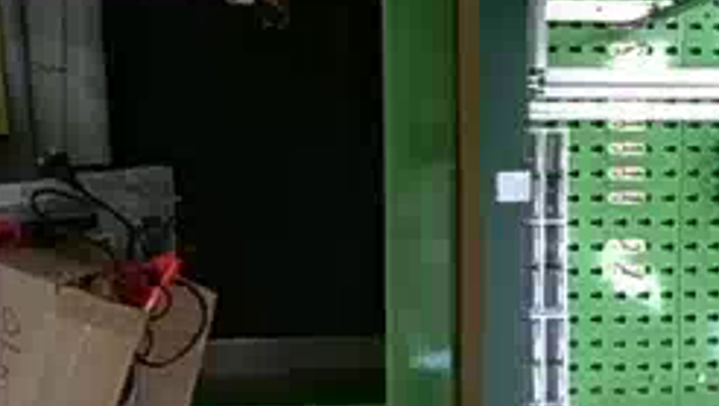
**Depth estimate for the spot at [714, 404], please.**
around 4.1 feet

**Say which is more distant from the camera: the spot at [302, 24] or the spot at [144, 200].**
the spot at [302, 24]

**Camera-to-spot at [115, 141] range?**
around 4.3 feet

